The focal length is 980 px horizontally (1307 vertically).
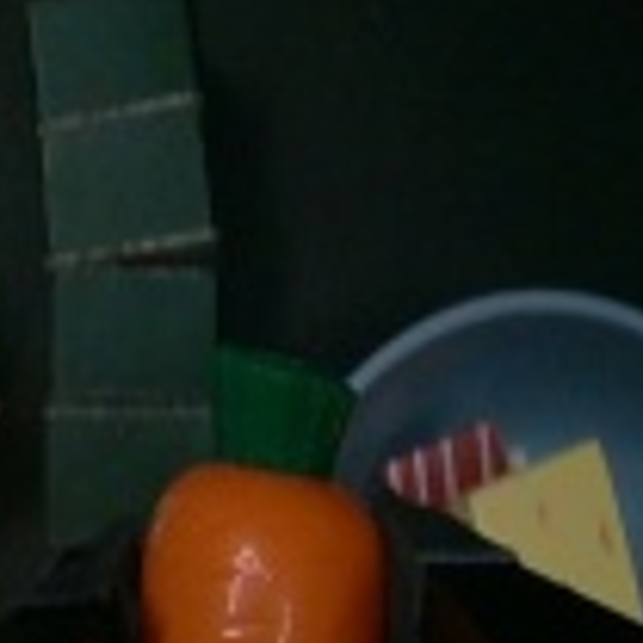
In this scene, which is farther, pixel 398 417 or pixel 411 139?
pixel 411 139

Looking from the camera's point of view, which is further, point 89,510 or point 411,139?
point 411,139

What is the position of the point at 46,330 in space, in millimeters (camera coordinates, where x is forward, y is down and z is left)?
(228, 2, 66)

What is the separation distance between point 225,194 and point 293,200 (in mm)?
16

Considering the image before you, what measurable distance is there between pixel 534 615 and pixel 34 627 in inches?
2.11

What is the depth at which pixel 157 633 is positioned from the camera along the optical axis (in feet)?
0.400

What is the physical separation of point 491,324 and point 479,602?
0.080m

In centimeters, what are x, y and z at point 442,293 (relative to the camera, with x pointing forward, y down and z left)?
(23.7, -0.5, -2.8)

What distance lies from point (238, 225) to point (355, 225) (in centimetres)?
2.8

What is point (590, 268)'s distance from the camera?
0.241 meters

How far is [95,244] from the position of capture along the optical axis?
0.199m

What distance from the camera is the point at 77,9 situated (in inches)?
8.17

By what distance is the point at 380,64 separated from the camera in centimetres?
24.4

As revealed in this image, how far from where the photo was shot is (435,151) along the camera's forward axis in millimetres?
242

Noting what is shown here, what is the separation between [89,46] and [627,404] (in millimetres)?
124

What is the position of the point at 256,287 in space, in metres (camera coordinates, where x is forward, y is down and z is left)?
(0.234, -0.006, 0.016)

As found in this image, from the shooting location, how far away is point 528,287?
239 millimetres

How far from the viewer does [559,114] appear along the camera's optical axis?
0.246 m

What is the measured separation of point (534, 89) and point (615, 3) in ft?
0.085

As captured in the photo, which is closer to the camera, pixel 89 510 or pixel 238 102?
pixel 89 510

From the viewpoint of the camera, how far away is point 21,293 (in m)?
0.229
